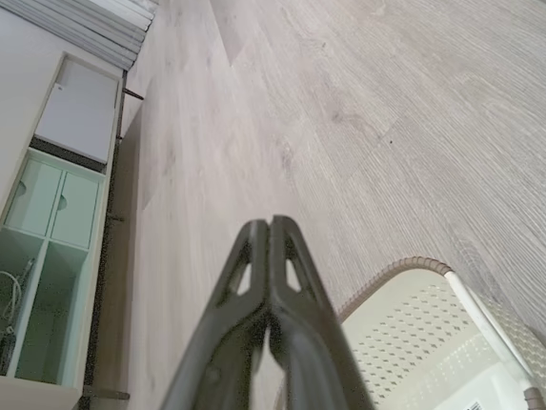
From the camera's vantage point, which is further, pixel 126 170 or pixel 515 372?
pixel 126 170

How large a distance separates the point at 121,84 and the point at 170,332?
187.6 centimetres

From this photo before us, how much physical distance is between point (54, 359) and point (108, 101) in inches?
57.05

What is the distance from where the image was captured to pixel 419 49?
0.817 meters

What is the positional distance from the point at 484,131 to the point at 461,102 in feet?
0.232

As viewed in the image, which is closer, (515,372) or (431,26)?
(515,372)

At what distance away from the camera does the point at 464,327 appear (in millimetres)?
561

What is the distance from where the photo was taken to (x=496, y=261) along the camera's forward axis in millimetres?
581

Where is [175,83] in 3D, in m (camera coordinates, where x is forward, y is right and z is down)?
(2.304, -0.484, -0.602)

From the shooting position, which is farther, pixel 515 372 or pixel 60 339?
pixel 60 339

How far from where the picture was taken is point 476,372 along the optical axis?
548 mm

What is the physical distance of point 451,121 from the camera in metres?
0.705

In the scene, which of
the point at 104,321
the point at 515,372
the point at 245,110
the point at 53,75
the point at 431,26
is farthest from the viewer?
the point at 53,75

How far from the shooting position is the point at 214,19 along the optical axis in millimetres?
2083

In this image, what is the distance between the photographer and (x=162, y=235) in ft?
5.485

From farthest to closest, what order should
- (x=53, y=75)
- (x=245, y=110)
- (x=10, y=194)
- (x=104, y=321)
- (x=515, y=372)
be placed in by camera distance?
(x=53, y=75), (x=104, y=321), (x=10, y=194), (x=245, y=110), (x=515, y=372)

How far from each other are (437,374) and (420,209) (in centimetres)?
22.8

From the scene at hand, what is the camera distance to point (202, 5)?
238.6 cm

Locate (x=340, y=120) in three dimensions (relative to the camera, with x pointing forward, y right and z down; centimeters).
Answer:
(95.9, 13.8, -17.2)

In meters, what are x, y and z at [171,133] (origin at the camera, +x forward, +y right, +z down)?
(2.039, -0.444, -0.308)

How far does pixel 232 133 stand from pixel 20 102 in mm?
1907

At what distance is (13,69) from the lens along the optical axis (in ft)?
9.615

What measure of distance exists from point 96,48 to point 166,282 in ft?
9.557
